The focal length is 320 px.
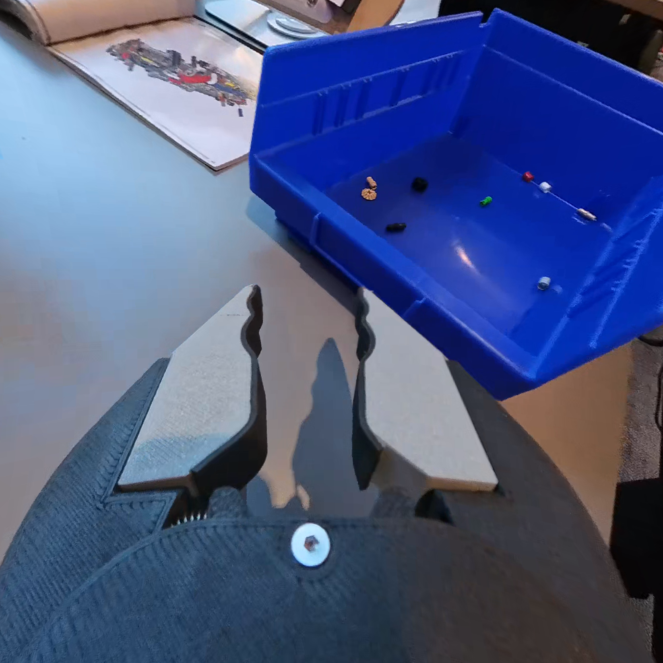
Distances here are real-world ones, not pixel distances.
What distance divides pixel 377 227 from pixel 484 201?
0.118m

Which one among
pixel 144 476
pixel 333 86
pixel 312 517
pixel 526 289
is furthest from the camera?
pixel 526 289

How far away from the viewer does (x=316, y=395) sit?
0.182 metres

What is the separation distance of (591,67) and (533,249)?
0.158 m

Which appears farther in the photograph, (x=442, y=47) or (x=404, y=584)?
(x=442, y=47)

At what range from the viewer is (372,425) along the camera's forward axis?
75 millimetres

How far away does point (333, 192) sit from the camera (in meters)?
0.276

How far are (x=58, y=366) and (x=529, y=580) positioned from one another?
0.201 meters

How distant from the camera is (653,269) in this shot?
0.152 meters

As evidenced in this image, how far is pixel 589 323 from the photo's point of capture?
155 millimetres

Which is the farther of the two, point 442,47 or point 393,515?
point 442,47

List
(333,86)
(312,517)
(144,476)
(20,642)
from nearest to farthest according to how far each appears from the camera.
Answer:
(20,642), (144,476), (312,517), (333,86)

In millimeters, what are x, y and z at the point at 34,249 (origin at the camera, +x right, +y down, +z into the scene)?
(-184, -51, 187)

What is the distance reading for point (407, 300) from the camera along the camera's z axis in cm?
17.8

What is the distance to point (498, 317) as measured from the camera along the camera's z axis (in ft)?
0.789

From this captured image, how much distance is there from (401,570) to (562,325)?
17.4cm

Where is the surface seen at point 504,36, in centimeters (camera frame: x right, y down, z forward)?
(15.9, -27.4, 30.5)

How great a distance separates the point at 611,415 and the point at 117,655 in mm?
270

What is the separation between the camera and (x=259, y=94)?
0.175 meters

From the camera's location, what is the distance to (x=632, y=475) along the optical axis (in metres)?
0.411

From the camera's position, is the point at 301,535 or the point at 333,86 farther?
the point at 333,86

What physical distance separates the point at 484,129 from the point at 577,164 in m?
0.096

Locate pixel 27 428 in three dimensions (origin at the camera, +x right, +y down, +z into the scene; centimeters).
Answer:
(-14.0, 4.5, 14.1)
